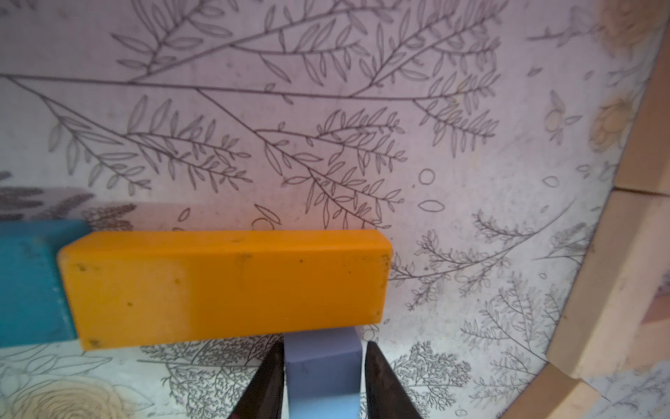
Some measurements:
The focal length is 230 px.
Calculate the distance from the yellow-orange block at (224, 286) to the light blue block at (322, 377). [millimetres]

46 millimetres

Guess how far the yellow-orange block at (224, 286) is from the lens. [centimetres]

6.7 centimetres

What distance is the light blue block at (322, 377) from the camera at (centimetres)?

8.1 centimetres

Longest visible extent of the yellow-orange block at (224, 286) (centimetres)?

9.0 centimetres

